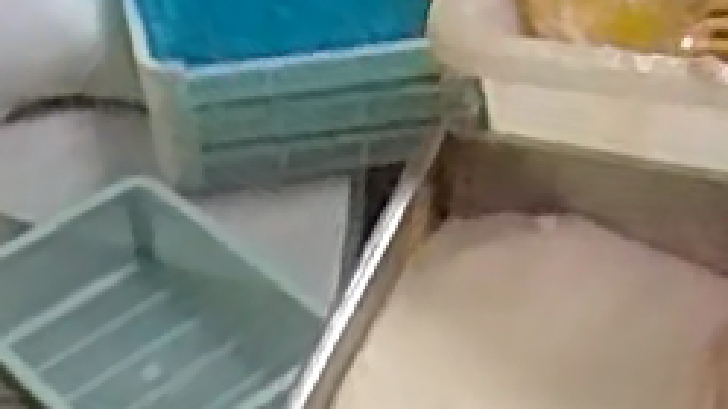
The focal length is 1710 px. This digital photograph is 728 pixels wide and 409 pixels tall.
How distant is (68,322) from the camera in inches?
74.50

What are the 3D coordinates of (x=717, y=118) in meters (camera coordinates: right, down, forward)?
(0.152, -0.037, 0.727)

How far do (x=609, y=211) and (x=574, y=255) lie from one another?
0.085ft

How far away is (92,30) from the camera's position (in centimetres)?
218.7

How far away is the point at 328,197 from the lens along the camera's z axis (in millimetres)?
1933

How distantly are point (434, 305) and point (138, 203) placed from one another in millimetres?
1153

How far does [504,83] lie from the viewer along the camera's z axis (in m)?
0.753

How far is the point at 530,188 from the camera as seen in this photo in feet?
2.566

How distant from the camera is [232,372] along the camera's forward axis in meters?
1.818

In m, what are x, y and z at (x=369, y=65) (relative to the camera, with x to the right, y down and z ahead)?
(0.007, -0.153, 1.879)

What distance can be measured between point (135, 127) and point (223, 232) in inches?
10.11

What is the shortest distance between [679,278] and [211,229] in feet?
3.778

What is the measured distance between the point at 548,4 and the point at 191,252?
3.520 feet

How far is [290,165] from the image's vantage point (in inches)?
77.71

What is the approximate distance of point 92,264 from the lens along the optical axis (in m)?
1.890

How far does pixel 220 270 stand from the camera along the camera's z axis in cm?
184.1

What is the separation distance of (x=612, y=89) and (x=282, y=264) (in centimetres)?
113.3

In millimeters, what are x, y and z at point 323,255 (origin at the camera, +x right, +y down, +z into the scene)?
(-44, 56, 1872)
